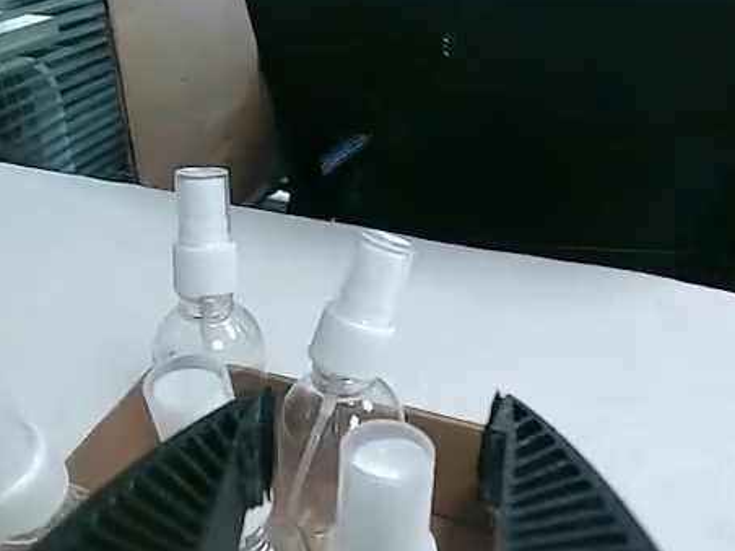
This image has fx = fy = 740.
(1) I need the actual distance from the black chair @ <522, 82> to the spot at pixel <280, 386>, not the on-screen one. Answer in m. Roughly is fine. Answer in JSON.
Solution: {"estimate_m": 0.32}
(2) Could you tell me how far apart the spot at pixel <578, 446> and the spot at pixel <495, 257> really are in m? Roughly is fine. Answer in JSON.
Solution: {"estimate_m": 0.17}
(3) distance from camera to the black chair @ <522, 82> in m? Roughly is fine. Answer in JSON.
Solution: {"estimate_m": 0.53}
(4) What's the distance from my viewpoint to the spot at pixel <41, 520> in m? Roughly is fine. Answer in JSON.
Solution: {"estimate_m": 0.18}
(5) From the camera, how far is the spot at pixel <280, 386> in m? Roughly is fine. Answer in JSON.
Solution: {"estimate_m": 0.31}
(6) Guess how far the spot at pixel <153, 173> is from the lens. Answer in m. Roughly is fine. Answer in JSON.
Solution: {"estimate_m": 1.15}
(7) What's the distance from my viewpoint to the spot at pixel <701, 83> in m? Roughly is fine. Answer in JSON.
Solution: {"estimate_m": 0.49}
